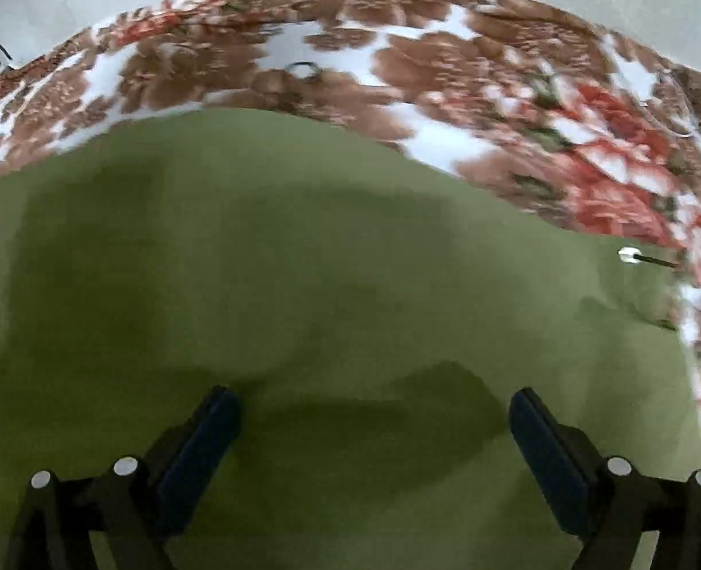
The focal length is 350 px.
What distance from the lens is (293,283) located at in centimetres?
13.9

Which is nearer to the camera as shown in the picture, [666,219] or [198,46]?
[666,219]

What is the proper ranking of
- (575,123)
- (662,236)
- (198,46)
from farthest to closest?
(198,46)
(575,123)
(662,236)

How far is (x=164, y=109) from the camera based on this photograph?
0.30 meters

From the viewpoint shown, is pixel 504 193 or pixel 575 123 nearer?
pixel 504 193

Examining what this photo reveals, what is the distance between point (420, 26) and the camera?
0.34m

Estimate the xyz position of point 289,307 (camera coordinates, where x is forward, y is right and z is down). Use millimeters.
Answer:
(136, -24, 9)

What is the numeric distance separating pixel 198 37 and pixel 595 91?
1.676ft

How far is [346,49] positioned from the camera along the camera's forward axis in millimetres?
325

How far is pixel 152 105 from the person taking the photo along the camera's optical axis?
0.30m

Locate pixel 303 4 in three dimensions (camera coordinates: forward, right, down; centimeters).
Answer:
(37.0, -7.4, -38.7)

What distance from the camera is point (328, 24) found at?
0.35m

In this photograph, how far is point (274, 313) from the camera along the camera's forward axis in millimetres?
135

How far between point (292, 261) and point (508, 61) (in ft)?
1.19

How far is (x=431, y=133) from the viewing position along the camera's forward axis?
0.886ft

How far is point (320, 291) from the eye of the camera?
0.14 meters

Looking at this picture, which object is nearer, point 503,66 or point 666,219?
point 666,219

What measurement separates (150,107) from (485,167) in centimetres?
34.7

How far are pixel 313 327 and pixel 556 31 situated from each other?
496mm

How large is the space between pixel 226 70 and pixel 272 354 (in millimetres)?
350

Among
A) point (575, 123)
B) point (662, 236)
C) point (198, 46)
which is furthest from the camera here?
point (198, 46)

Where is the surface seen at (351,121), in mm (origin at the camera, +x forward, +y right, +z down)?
(278, -1, -139)

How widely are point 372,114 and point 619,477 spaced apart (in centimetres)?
30.3
